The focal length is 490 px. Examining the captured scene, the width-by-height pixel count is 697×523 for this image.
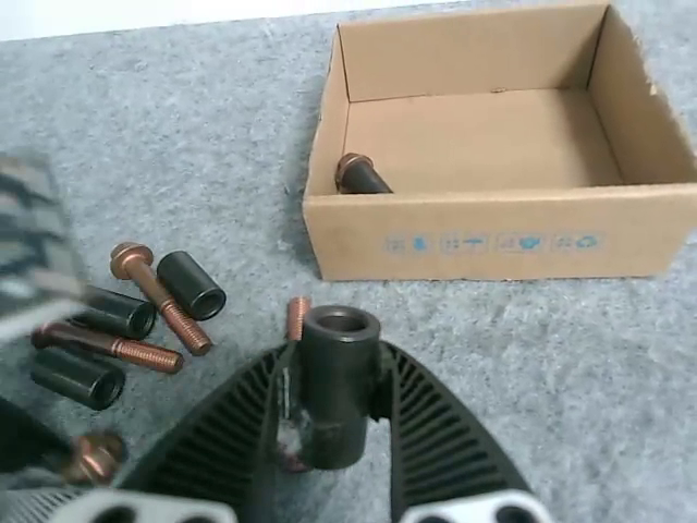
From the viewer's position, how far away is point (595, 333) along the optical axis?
20.1 centimetres

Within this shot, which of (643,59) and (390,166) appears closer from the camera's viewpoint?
(643,59)

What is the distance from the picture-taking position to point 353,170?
0.251m

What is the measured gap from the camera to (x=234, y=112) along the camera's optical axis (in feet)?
1.074

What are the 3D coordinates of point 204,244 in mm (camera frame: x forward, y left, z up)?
(255, 82, 9)

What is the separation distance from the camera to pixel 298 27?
1.282ft

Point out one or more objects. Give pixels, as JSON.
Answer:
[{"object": "black sleeve", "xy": [337, 381]}]

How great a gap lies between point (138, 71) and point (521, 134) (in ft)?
0.938

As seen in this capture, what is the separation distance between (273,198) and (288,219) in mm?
19

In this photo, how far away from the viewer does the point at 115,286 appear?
244 millimetres

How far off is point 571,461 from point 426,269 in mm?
92

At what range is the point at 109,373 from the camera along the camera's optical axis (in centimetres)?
20.1

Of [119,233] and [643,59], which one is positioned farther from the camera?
[119,233]

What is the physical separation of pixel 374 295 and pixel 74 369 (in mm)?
128

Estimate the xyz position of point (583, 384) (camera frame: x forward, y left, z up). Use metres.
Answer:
(0.188, -0.084, -0.046)

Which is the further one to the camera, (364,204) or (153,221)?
(153,221)

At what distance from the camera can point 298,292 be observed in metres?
0.229

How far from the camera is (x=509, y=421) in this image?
0.182m
